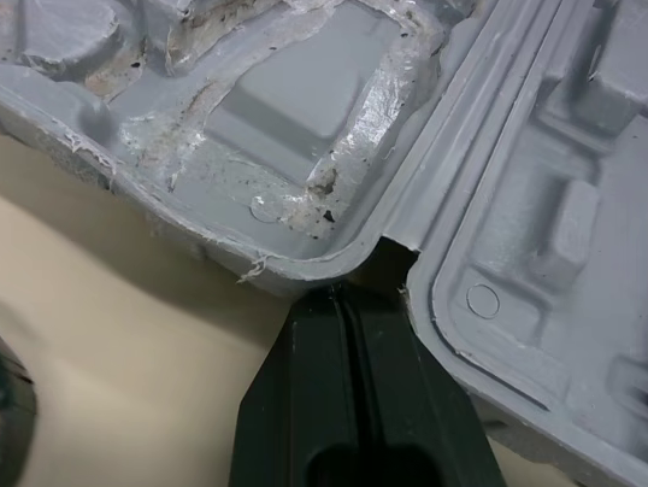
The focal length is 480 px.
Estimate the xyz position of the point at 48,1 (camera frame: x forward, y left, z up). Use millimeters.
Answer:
(112, 66, 58)

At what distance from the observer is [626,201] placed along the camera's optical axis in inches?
4.94

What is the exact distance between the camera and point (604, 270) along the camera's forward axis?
0.11m

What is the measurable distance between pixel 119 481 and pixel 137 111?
0.254 ft

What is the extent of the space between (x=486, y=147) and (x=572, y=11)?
0.07m

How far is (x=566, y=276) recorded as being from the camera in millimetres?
109

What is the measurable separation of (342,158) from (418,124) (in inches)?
0.74

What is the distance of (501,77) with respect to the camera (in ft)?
0.39

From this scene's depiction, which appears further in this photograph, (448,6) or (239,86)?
(448,6)

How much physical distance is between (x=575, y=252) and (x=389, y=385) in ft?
0.22

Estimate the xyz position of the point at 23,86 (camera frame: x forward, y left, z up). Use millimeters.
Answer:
(92, 59, 31)

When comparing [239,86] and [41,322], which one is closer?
[41,322]

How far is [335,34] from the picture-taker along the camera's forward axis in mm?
133

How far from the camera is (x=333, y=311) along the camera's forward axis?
3.28 inches

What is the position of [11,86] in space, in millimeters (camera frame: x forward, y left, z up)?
(90, 61, 31)

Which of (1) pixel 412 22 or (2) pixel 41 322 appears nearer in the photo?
(2) pixel 41 322

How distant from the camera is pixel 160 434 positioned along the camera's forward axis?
3.40 inches

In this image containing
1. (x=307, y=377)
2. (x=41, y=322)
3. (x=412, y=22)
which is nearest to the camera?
(x=307, y=377)

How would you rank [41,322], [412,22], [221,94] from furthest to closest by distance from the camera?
[412,22] → [221,94] → [41,322]

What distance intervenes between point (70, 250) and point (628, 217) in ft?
0.44

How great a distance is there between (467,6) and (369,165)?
0.225 feet

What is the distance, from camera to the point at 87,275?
0.10 metres

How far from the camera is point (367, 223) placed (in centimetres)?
9.0
